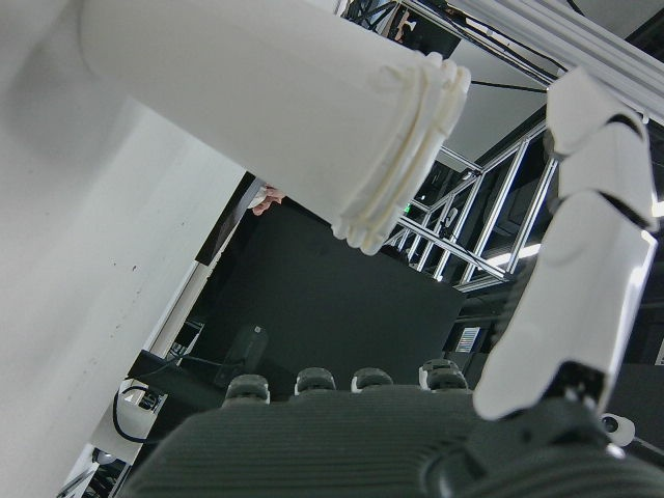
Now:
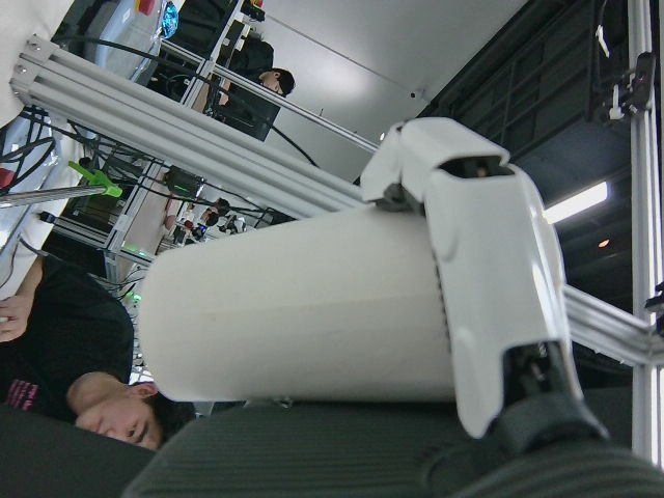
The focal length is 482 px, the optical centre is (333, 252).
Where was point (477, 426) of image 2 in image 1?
on the gripper
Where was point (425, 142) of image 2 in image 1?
moved
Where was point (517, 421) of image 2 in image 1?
on the gripper
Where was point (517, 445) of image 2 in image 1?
on the gripper
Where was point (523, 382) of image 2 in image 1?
on the gripper
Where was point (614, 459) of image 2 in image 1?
on the gripper
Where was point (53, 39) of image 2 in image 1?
out of view
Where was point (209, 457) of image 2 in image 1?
on the gripper
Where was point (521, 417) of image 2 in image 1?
on the gripper
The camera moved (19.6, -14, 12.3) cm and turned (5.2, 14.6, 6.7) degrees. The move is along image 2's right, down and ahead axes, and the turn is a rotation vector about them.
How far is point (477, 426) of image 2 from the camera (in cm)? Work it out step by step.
In image 1: it moves with the camera, so can't triangulate
Depth ≈ 8.1 cm
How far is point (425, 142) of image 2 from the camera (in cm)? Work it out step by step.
In image 1: it moved, so can't triangulate
Depth ≈ 9.6 cm
